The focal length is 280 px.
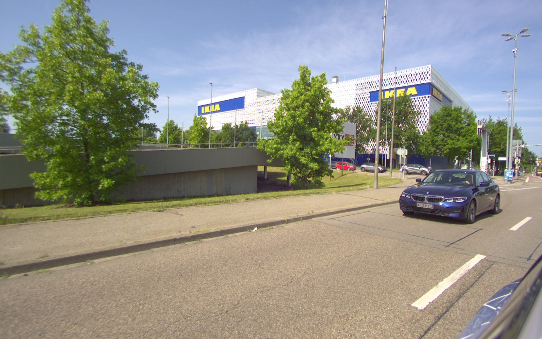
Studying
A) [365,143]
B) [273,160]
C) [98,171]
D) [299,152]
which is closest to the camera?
[98,171]

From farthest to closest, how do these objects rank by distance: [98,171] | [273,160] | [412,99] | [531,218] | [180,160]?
1. [412,99]
2. [273,160]
3. [180,160]
4. [98,171]
5. [531,218]

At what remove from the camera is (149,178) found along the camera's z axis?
1560cm

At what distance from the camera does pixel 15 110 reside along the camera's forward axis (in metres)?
8.77

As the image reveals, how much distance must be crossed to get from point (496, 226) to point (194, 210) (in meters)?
7.84

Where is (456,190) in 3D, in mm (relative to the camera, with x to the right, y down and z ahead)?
(5109, 630, 7588)

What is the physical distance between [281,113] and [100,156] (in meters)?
12.6

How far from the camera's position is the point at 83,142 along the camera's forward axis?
9.93m

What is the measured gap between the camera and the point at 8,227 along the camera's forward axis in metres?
5.43

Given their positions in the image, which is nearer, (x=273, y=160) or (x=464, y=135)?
(x=273, y=160)

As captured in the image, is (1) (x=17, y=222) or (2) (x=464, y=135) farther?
(2) (x=464, y=135)

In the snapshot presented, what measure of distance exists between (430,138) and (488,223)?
67.5 meters

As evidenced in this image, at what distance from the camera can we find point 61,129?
9978mm

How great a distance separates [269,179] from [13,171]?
97.1 ft

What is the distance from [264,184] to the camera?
31.2m

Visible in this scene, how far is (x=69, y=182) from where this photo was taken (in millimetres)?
10800

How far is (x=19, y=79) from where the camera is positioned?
8.63m

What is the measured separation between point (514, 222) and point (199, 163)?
1432 centimetres

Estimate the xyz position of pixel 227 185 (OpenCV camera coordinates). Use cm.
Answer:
(-278, 125, 1932)

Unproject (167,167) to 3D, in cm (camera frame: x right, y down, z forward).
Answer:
(-549, 4, 1546)

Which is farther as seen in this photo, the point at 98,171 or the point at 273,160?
the point at 273,160

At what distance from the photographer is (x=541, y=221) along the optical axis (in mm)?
7986

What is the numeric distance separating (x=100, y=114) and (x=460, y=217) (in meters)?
12.5
